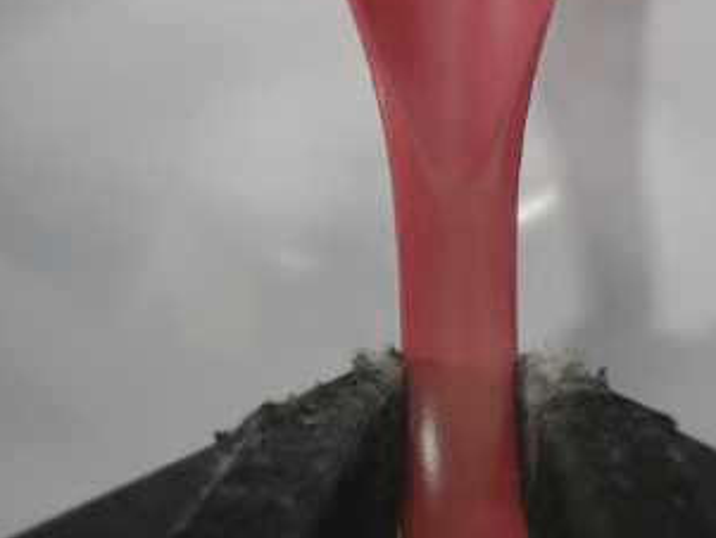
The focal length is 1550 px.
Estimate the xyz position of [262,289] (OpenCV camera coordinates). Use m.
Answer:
(-0.013, 0.003, 0.215)

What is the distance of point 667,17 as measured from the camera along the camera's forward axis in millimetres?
203

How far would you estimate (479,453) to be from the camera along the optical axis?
161 mm

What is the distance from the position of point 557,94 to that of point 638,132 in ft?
0.045

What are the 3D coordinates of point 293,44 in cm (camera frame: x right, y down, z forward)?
(-0.9, -3.1, 21.5)

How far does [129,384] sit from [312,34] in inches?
2.13

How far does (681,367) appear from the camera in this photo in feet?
0.598

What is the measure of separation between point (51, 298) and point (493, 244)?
0.214 feet

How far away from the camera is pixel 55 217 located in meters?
0.207

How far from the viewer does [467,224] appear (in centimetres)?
16.5

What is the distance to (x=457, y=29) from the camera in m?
0.168

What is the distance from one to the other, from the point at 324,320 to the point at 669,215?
4.9 centimetres

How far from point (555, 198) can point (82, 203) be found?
0.208 feet

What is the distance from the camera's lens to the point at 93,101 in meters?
0.213

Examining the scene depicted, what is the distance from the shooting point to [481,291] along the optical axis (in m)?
0.164

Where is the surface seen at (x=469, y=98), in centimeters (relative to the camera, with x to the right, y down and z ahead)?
(1.2, -1.8, 16.7)

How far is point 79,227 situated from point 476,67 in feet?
0.219

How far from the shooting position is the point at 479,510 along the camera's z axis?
0.160 m
